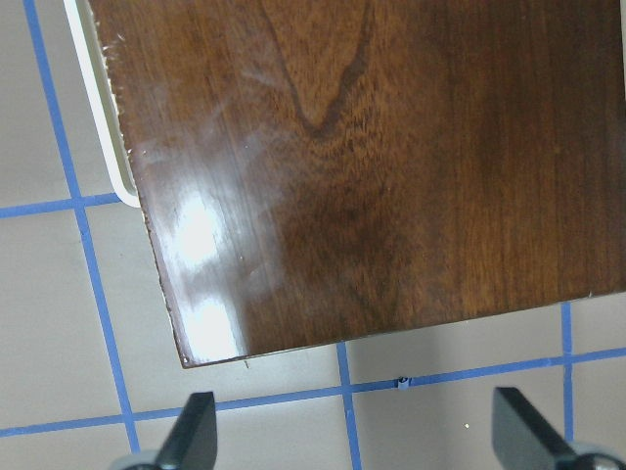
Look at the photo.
Tell me the distance between the camera and point (63, 397). Roughly is fine. Spell it out.
Forty-nine centimetres

Depth estimate for point (143, 96), please. Roughly is fine. Spell it out.
Twenty-three centimetres

Can you tell how far point (525, 70) is from the camera? Roughly is fine. Spell it out.
Twenty-three centimetres

Ranking point (443, 347) and point (437, 274) by distance from the camera, which comes out farther?
Point (443, 347)

For this image, determine the depth of point (559, 90). Roughly is fine. Spell it out.
Twenty-three centimetres

